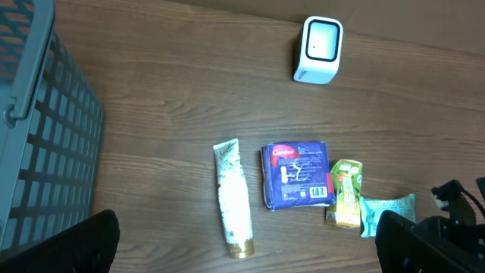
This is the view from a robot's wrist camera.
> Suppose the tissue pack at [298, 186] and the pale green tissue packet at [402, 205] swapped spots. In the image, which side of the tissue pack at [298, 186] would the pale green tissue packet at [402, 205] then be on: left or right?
left
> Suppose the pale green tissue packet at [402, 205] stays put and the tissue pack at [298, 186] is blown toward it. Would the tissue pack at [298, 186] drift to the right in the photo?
yes
